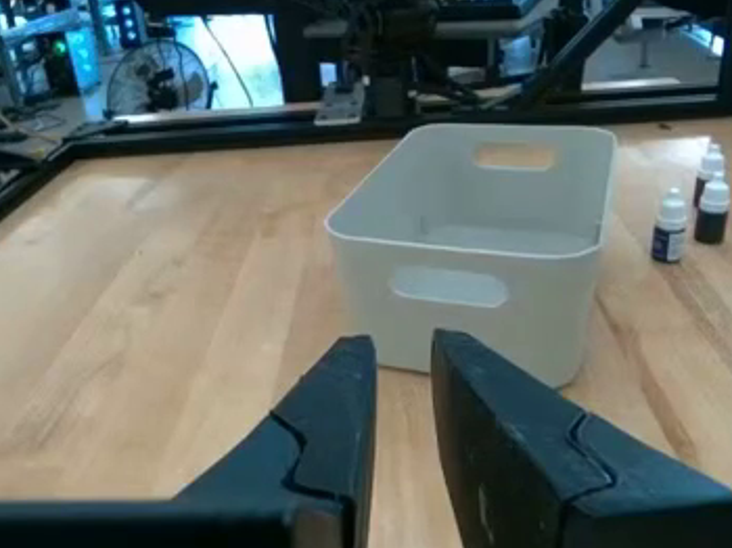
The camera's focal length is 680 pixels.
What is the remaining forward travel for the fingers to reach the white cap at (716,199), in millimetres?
344 millimetres

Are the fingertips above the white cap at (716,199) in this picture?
No

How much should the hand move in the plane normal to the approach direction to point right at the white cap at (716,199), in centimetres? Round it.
Right 25 centimetres; down 8 centimetres

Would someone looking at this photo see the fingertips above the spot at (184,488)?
Yes

